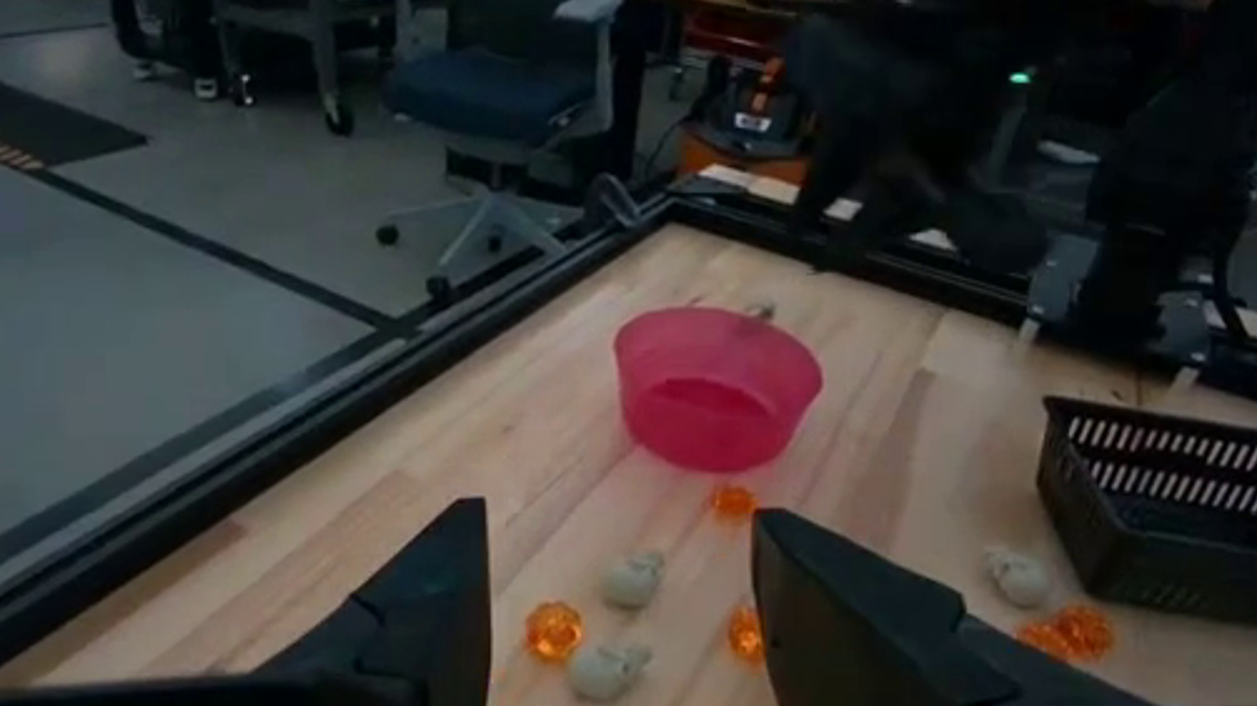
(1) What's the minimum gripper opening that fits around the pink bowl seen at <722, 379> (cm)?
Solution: 11.1 cm
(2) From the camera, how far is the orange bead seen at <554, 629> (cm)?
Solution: 33.7 cm
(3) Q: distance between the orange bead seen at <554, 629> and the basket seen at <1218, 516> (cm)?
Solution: 38.7 cm
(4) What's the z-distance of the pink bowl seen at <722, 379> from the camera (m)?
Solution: 0.511 m
